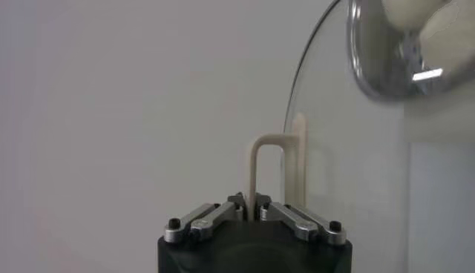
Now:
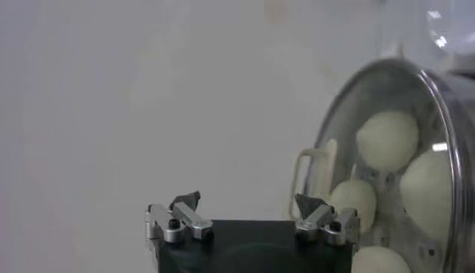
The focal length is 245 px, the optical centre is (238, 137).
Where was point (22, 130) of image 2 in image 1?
[9, 102]
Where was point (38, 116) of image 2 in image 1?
[18, 81]
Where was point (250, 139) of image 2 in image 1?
[254, 32]
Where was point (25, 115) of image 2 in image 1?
[4, 84]
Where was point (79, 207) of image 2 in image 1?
[99, 160]
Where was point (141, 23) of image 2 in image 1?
out of view
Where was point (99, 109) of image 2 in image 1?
[79, 52]
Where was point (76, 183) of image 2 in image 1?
[87, 138]
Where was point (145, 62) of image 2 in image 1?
out of view
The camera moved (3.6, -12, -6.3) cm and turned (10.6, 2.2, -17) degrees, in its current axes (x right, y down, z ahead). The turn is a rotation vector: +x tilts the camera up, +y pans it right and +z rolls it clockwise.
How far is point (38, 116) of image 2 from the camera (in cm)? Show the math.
Match in image 1: (18, 81)
Lens distortion: small
With the camera's turn undone = (18, 81) rotated by (-10.6, -2.2, 17) degrees = (31, 64)
Parallax in y = 64 - 116 = -52 px
Pixels from centre = 64 - 137 = -73 px
Depth = (focal length × move down - pixels from centre × move ahead) / parallax = (245 × (-12) - (-73) × (-6.3)) / (-52) = (-2940 - 459.9) / (-52) = -3399.9 / (-52) = 65.4 cm
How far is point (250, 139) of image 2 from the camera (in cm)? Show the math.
Match in image 1: (254, 32)
Lens distortion: small
With the camera's turn undone = (254, 32) rotated by (-10.6, -2.2, 17) degrees = (266, 89)
Parallax in y = 89 - 139 = -50 px
Pixels from centre = 89 - 137 = -48 px
Depth = (focal length × move down - pixels from centre × move ahead) / parallax = (245 × (-12) - (-48) × (-6.3)) / (-50) = (-2940 - 302.4) / (-50) = -3242.4 / (-50) = 64.8 cm
